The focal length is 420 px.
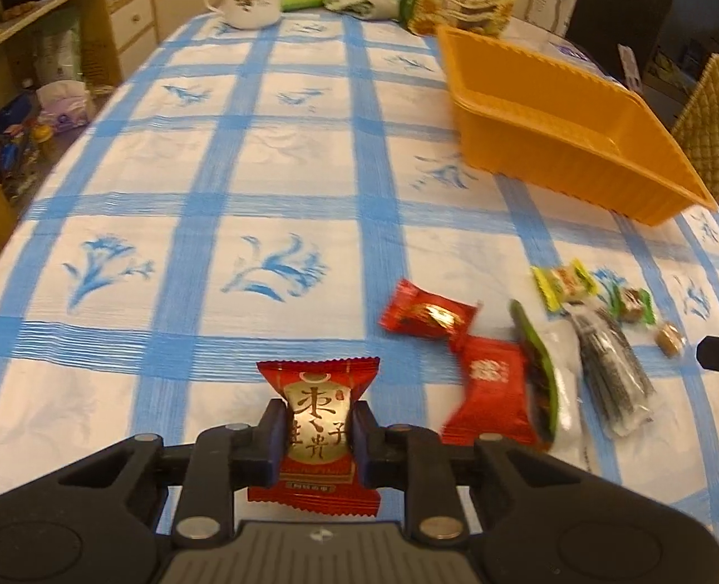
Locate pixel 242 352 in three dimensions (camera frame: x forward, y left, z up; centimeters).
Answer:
(20.4, 5.9, -3.1)

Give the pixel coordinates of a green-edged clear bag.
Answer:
(547,378)

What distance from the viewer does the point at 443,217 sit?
0.284 m

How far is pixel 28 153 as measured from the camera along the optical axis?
64.4 centimetres

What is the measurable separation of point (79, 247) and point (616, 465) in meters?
0.363

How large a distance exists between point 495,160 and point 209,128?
23.9 cm

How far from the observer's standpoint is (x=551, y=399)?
7.27 inches

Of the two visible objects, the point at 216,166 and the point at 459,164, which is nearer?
the point at 216,166

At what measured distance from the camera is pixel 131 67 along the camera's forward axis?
0.998 metres

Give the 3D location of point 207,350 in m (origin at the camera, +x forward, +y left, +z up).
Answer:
(0.202, 0.078, -0.030)

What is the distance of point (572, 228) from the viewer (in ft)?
0.994

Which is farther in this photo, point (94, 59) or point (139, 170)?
point (94, 59)

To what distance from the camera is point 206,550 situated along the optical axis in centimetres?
5.0

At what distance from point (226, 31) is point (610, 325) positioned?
56.8 cm

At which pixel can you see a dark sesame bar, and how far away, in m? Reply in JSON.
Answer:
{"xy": [609, 371], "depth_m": 0.204}

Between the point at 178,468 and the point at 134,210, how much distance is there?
22.7 centimetres

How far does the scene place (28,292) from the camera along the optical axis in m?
0.204

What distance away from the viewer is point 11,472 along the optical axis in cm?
14.1

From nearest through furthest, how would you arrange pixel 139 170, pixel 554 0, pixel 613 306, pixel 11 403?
pixel 11 403, pixel 613 306, pixel 139 170, pixel 554 0
